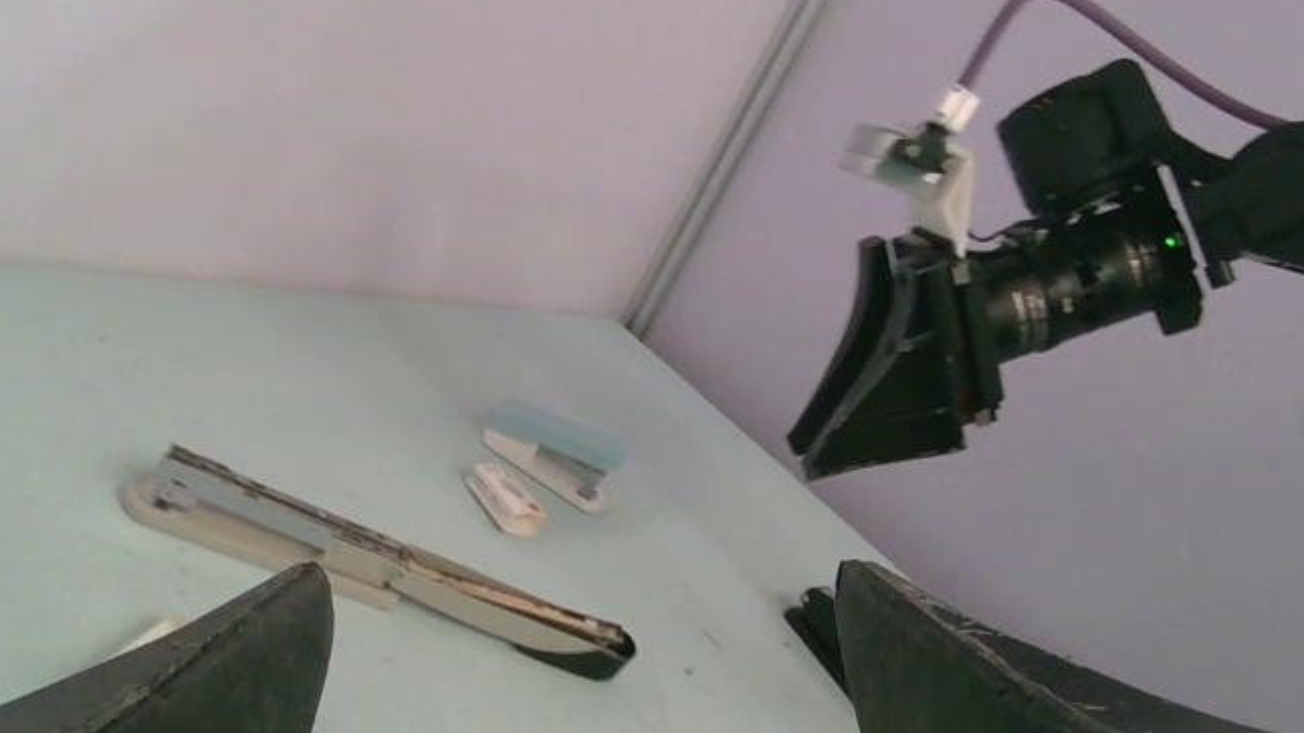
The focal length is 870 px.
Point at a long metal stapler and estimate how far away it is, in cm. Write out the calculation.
Pixel: (204, 503)
Opposite edges: (366, 602), (392, 538)
Span in pixels = √((392 - 366)² + (602 - 538)²) = 69 px
Real span ≈ 3.7 cm
Distance = focal length × real span / span in pixels = 870 × 3.7 / 69 = 46.7 cm
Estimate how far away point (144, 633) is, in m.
0.40
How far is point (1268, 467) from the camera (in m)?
0.69
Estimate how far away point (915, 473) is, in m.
0.87
